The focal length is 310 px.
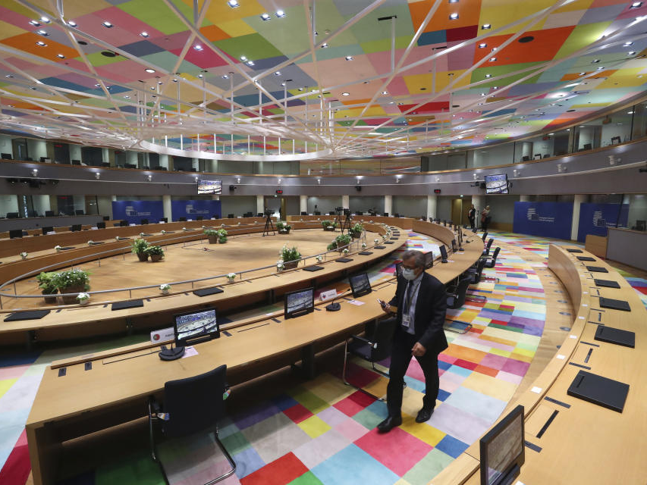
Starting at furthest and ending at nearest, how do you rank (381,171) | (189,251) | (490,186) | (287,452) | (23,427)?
(381,171) → (490,186) → (189,251) → (23,427) → (287,452)

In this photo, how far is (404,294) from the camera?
3.06m

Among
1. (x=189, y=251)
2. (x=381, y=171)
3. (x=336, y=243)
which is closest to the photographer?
(x=336, y=243)

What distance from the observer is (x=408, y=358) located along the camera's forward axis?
307 cm

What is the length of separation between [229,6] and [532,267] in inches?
424

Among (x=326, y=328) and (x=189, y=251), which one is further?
(x=189, y=251)

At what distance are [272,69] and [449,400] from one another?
20.6ft

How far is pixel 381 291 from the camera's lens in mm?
5146

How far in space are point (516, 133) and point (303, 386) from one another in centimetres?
1866

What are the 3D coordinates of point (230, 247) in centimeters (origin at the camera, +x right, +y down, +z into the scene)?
(-433, 23, 1457)

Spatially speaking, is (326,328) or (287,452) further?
(326,328)

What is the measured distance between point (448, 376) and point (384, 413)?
1178 mm

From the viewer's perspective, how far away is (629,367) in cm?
246

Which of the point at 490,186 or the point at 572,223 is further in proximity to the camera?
the point at 490,186

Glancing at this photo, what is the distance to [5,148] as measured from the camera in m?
16.6

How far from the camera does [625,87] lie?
9.77 metres

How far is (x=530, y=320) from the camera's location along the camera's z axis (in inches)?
228

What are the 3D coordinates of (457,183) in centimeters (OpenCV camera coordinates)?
(919, -402, 2121)

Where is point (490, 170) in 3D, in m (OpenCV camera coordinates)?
(10.35, -4.49, 19.22)

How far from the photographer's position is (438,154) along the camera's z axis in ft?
78.0

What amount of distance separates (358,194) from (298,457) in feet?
77.2

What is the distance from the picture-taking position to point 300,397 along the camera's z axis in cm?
363

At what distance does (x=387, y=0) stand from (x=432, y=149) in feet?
59.4
